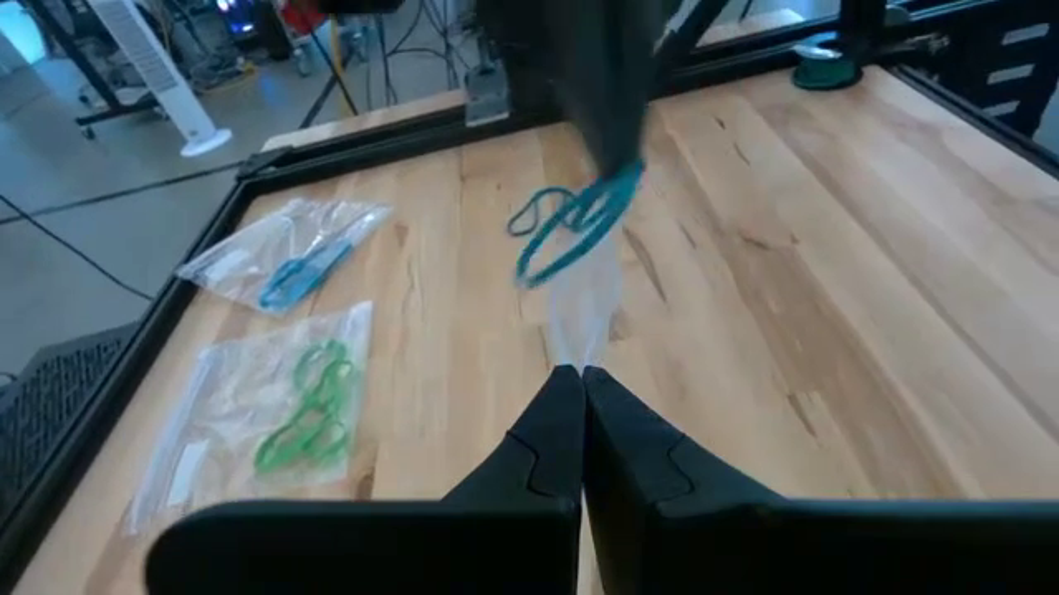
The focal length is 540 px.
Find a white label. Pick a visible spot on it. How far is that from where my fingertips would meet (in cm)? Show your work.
Where the fingertips would meet: pixel (583, 396), depth ≈ 11.0 cm
White label: pixel (192, 453), depth ≈ 36.8 cm
Ahead = object depth − fingertip depth = 36.8 − 11.0 = 25.8 cm
Right of the fingertips ≈ -24.7 cm
Down from the fingertips ≈ 8.6 cm
Distance = √(ahead² + right² + down²) = √(25.8² + (-24.7)² + 8.6²) = 36.7 cm
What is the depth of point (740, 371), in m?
0.323
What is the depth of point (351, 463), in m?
0.336
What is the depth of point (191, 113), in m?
2.924
